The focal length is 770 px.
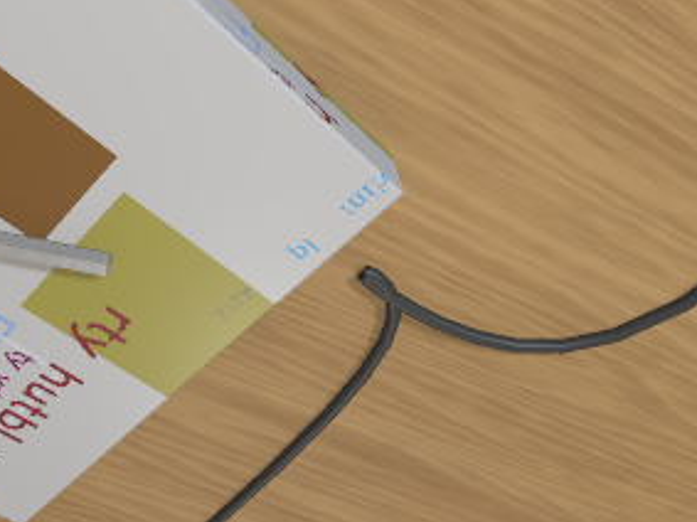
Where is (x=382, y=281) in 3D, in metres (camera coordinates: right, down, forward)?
(0.008, 0.005, 0.195)

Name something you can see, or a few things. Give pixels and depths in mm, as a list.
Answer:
- box (75, 148): 151 mm

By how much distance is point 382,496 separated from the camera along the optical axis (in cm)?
24.7

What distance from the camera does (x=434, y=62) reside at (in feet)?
0.559

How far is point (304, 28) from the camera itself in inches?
6.43

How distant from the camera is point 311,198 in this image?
16.2 centimetres

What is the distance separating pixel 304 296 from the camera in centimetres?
20.0

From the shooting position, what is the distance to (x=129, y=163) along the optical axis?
153 millimetres

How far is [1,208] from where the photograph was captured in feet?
0.511

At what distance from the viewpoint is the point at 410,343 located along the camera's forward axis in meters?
0.212
